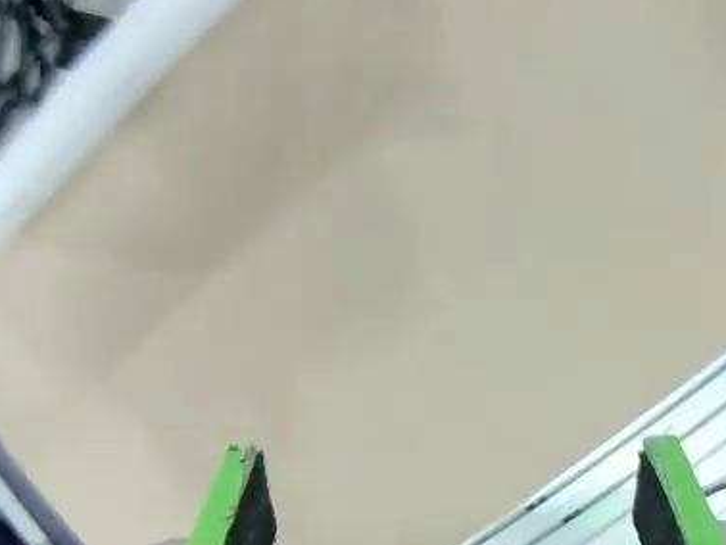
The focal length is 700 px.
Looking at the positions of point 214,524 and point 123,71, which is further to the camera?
point 123,71

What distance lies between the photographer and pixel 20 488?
1.445 m

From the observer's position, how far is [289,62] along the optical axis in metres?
0.390

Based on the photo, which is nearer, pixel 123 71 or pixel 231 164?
pixel 123 71

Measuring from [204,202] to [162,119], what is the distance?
0.187ft

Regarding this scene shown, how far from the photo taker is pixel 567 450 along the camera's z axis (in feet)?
1.316

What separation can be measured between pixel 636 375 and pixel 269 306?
0.730ft

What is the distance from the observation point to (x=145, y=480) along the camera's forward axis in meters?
0.435

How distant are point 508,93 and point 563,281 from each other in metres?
0.113

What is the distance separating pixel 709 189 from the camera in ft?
1.216

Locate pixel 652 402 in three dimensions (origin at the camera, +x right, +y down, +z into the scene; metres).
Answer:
(0.174, 0.079, 0.390)

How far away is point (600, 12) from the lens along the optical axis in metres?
0.365

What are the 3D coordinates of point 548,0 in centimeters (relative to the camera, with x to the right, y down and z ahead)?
(10.3, -15.7, 36.8)

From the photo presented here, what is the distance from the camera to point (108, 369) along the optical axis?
16.84 inches

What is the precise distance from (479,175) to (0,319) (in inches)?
12.94

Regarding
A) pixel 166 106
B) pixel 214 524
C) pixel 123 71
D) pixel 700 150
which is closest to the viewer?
pixel 214 524

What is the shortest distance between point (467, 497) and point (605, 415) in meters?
0.099

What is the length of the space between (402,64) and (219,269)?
0.160m

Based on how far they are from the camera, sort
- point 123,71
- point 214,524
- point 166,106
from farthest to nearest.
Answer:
point 166,106 > point 123,71 > point 214,524

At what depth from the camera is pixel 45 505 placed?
1.444m

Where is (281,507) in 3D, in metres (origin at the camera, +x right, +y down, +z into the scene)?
(-0.055, 0.149, 0.426)

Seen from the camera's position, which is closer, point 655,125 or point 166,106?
point 655,125

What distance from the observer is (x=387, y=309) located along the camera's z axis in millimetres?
402
